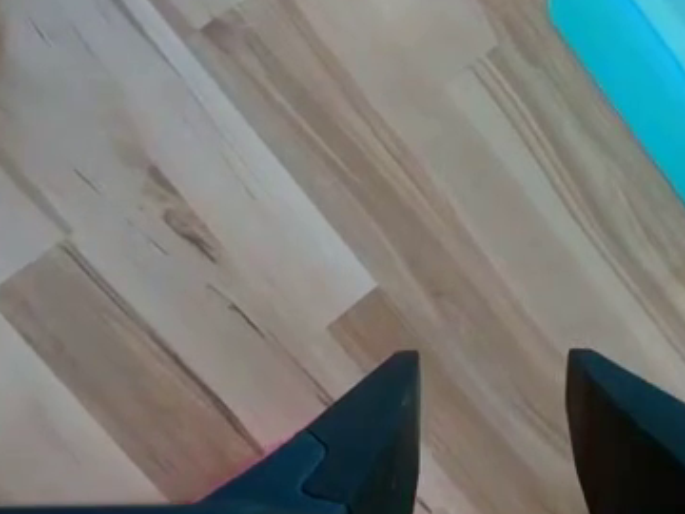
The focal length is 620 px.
[request] How much larger is the depth of pixel (x=295, y=189) than that of pixel (x=398, y=385) in millimeters? Use a full sentence.
[reply] Pixel (x=295, y=189) is farther from the camera than pixel (x=398, y=385) by 211 mm.
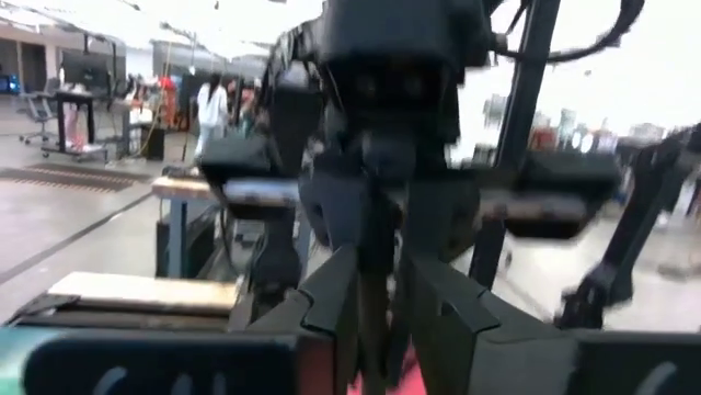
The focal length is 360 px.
[request] How much larger is the depth of pixel (x=102, y=196) than that of pixel (x=73, y=236) in millimeters? Use a full sentence.
[reply] Pixel (x=102, y=196) is farther from the camera than pixel (x=73, y=236) by 987 mm.
